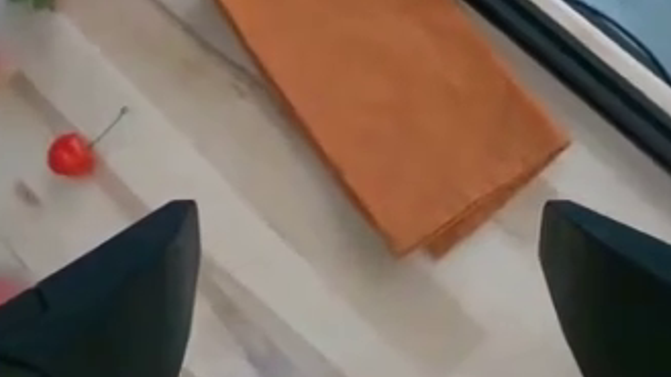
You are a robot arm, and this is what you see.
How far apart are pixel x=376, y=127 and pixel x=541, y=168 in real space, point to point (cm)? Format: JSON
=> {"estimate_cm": 10.0}
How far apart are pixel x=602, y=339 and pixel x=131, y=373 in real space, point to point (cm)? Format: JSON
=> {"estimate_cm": 6.1}
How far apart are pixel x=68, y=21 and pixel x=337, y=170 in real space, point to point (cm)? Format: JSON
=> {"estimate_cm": 20.5}
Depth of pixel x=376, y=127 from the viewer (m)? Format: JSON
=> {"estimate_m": 0.391}
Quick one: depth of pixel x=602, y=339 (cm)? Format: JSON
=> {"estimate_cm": 9.3}
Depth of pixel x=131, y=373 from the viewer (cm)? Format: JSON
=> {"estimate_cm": 7.8}
